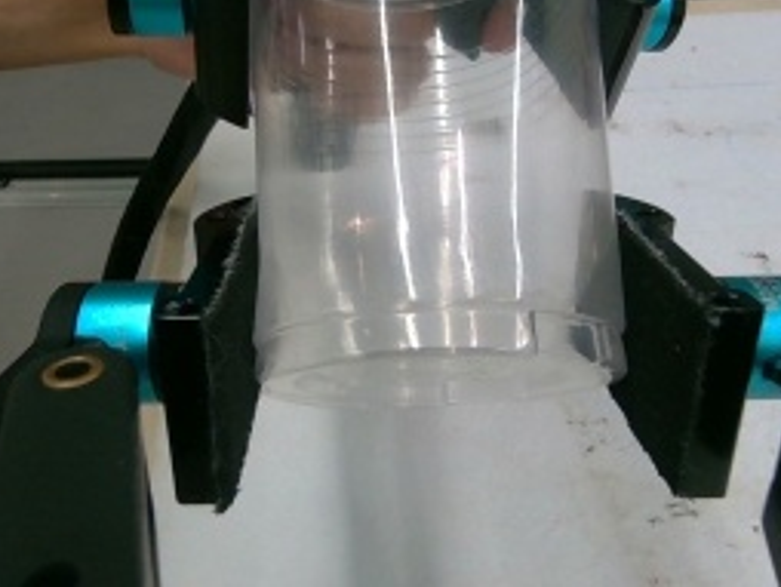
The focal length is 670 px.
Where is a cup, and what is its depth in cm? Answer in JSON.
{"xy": [441, 299], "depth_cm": 7.6}
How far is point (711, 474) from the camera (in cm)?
8.0
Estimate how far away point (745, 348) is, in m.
0.075
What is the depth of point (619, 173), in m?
0.358
